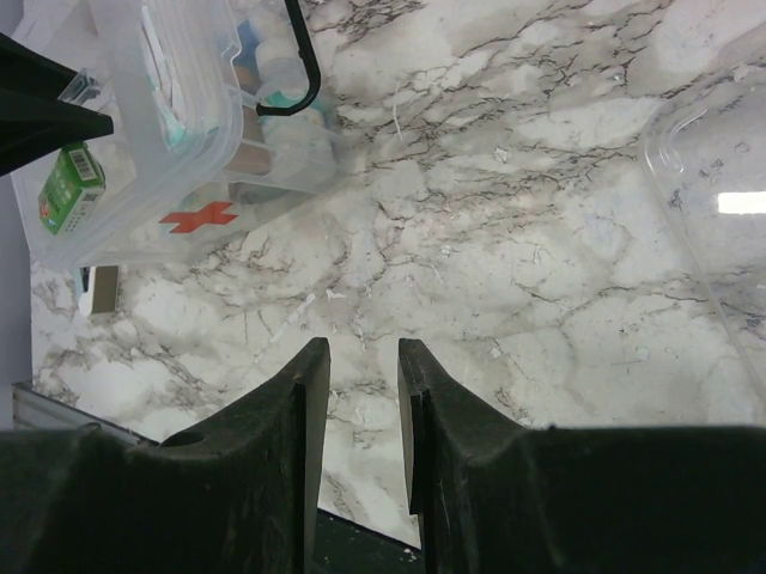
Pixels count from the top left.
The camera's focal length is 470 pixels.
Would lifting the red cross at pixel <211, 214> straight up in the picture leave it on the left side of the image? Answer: yes
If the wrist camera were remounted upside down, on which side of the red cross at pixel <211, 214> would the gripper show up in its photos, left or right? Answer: left
